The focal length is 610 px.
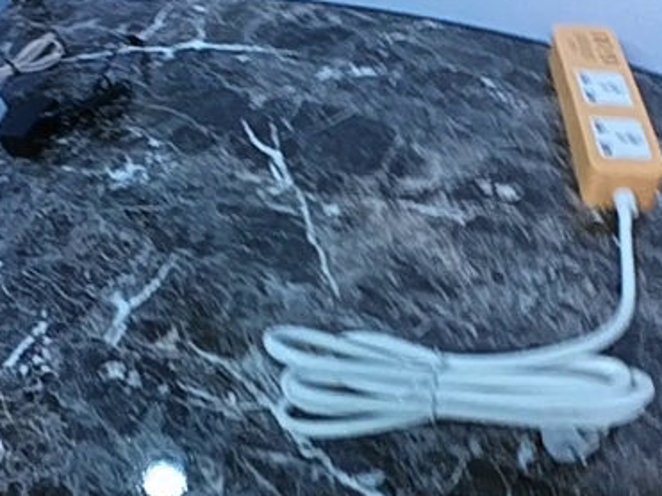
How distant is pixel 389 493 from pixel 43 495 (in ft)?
0.60

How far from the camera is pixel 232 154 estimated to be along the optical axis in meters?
0.42

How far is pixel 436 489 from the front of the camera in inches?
10.37

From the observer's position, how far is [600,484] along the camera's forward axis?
253 millimetres

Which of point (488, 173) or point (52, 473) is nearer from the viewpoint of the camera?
point (52, 473)

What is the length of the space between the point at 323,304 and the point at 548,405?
137mm

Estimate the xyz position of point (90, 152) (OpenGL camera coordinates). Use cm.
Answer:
(-18.5, 7.7, -44.6)

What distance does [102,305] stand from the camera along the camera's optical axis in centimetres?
35.3

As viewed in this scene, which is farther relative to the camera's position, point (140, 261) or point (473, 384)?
point (140, 261)

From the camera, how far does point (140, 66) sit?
0.51 metres

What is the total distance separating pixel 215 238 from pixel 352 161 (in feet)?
0.34

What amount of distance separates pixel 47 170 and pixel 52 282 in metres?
0.12

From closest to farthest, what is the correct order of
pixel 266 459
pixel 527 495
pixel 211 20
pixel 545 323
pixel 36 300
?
1. pixel 527 495
2. pixel 266 459
3. pixel 545 323
4. pixel 36 300
5. pixel 211 20

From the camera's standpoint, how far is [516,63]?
44.5 cm

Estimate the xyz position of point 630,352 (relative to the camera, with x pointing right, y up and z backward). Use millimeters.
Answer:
(158, -51, -292)

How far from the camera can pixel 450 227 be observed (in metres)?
0.35

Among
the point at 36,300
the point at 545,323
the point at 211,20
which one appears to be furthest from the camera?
the point at 211,20

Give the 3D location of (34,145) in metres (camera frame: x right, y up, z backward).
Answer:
(-0.236, 0.087, -0.449)

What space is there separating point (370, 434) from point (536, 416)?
8.2cm

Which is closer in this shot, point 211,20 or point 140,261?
point 140,261

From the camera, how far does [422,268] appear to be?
34.0cm

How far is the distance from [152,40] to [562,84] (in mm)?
362

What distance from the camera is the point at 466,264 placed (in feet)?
1.11
